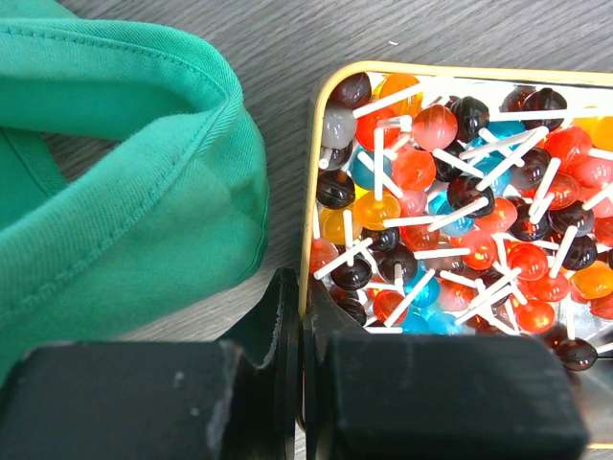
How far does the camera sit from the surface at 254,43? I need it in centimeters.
12.7

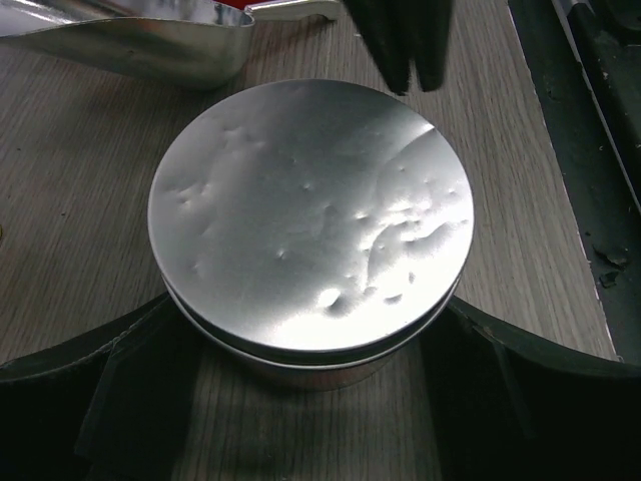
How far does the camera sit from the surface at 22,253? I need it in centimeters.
16.4

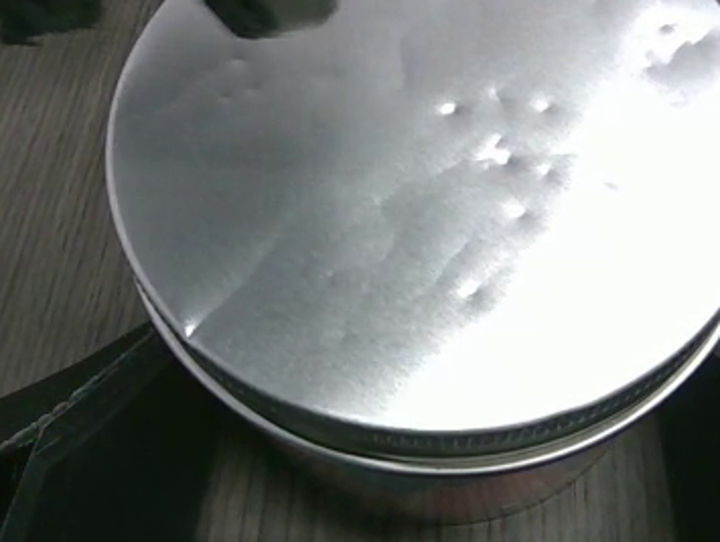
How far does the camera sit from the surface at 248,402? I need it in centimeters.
9.1

